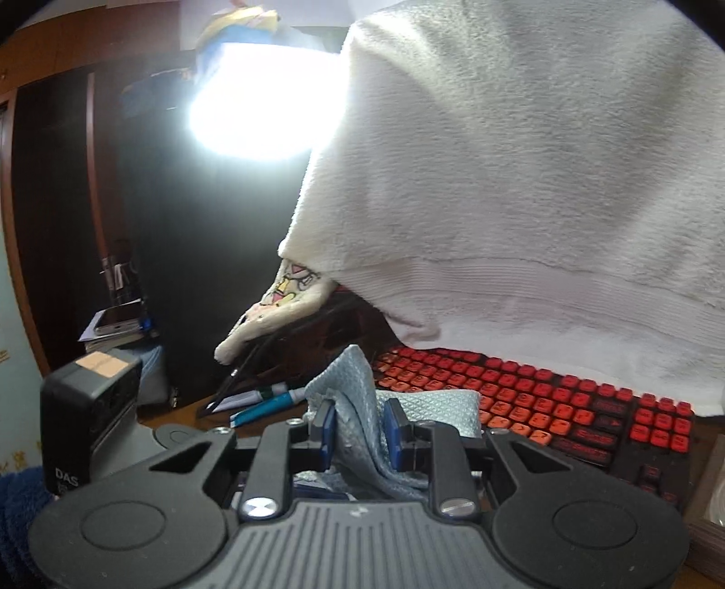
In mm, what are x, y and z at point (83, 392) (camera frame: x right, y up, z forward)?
(-113, -25, 104)

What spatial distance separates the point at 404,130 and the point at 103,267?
53.91 inches

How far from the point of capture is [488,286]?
301 mm

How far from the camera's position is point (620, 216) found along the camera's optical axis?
19.2 cm

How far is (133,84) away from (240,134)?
18.1 cm

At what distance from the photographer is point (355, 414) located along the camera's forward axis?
12.8 centimetres

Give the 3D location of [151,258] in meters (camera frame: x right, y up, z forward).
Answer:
(-0.261, 0.093, 0.361)

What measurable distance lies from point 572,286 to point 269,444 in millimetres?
273

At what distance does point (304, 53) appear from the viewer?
0.376 meters

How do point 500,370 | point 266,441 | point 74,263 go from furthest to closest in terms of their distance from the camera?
point 74,263 → point 500,370 → point 266,441

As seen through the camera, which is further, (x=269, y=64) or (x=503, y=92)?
(x=269, y=64)

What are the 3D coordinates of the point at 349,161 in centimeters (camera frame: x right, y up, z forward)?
(-0.9, 16.8, 30.3)

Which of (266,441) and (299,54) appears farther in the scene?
(299,54)

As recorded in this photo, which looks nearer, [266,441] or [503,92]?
[266,441]

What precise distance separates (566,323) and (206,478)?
0.302m

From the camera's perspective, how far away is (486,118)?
221mm

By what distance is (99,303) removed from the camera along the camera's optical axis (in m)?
1.120

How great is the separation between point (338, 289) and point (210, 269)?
181 millimetres

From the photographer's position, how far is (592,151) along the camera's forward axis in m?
0.180

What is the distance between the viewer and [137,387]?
0.158 metres

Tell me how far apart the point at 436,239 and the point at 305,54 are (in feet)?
1.223

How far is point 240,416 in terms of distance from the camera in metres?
0.324

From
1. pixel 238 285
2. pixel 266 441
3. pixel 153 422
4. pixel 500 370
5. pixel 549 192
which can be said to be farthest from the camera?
pixel 238 285
